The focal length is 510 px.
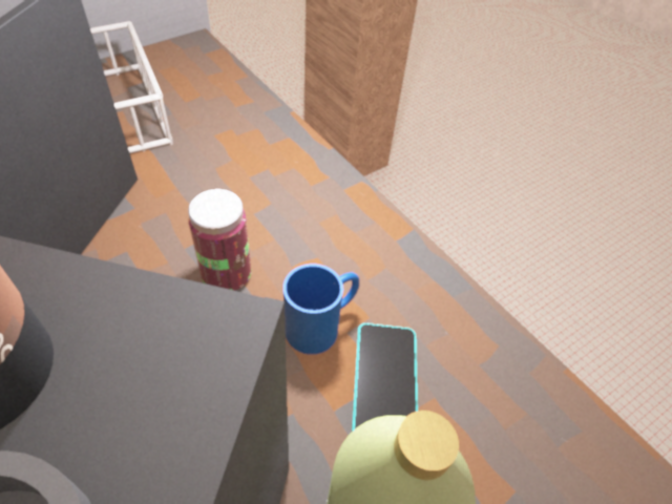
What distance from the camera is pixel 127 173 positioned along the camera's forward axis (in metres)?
0.775

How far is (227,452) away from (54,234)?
51.9 centimetres

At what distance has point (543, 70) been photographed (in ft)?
8.670

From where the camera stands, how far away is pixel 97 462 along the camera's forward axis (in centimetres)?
23.4

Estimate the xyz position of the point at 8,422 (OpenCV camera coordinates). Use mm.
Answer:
(-162, 85, 241)

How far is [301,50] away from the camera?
266.7cm

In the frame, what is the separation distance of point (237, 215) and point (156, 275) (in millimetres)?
295

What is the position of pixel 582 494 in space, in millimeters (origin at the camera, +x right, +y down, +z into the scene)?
(254, 251, 553)

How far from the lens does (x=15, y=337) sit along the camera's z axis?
0.226 meters

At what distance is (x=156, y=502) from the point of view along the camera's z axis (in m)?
0.225

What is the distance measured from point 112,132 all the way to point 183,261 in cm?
21.3

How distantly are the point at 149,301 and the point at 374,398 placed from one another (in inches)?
14.39

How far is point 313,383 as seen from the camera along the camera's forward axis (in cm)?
60.9

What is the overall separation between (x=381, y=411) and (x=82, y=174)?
1.616 feet

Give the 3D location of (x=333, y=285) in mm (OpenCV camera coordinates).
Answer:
(-4, 39, 611)

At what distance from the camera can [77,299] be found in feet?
0.952

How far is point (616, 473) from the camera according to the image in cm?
57.0
